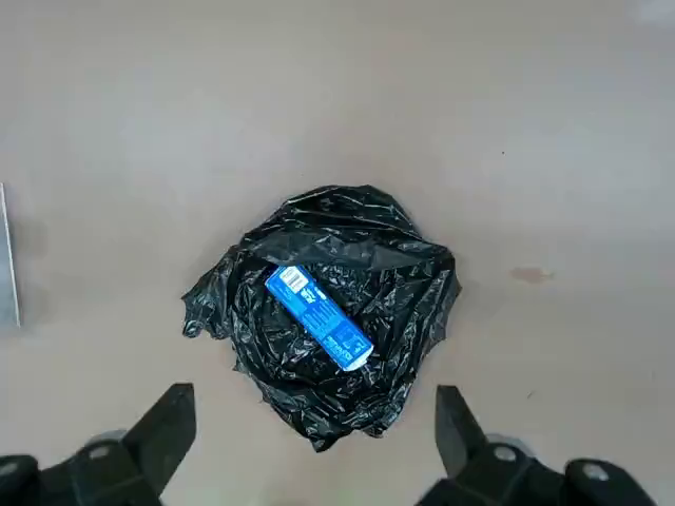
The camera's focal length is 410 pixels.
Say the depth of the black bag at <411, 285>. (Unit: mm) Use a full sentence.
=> The distance between the lens and the black bag at <411, 285> is 627 mm.
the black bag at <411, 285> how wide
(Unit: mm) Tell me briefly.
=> The black bag at <411, 285> is roughly 332 mm across.
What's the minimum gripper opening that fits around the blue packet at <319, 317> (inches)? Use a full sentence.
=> To fit around the blue packet at <319, 317>, the fingers should spread 2.3 in.
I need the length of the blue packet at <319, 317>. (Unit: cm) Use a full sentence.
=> The physical length of the blue packet at <319, 317> comes to roughly 19.1 cm.
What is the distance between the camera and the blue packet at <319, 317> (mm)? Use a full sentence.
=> The range from the camera to the blue packet at <319, 317> is 584 mm.
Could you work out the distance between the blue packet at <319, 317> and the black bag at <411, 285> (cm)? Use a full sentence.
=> The direct distance between the blue packet at <319, 317> and the black bag at <411, 285> works out to 15.3 cm.
